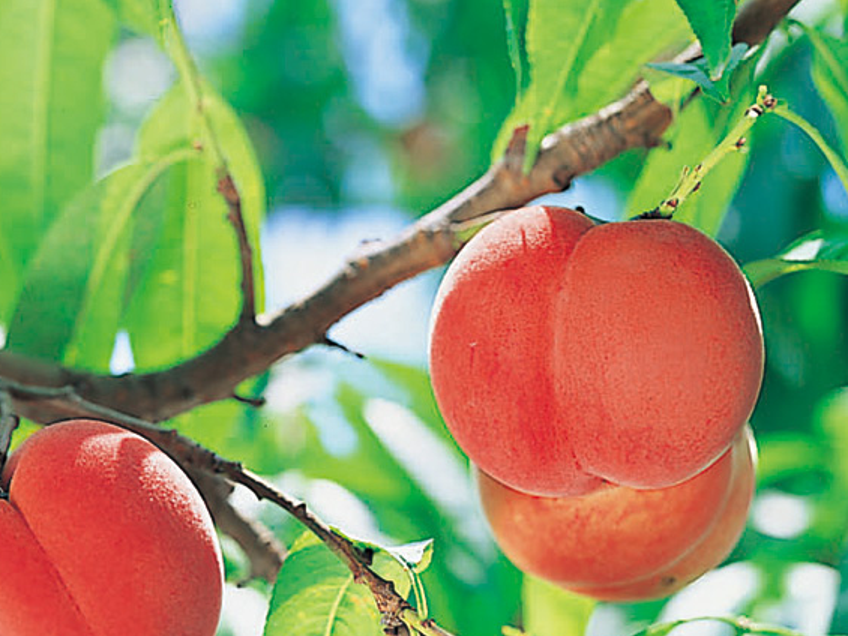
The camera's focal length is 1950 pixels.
### Which is further into the scene, the ripe red peach at (54,603) or the green leaf at (192,231)?
My answer is the green leaf.

### Which is further into the scene, the thin twig at (242,242) or the surface at (350,447)?
My answer is the surface at (350,447).

### I'd like the distance from the camera to the surface at (626,455).
16.2 inches from the camera.

### How far does the surface at (674,417) lie from the point of view of this shot?
Approximately 15.9 inches.

### Please tell me the depth of the surface at (622,572) as seen from the camera.
18.2 inches from the camera.

### I need the actual distance from the thin twig at (242,242) to the green leaf at (192,231), not the on-screen one.
Approximately 3.1 inches.

### I want to know how far the surface at (674,417) is from the ripe red peach at (54,603).
They're about 5.2 inches apart.

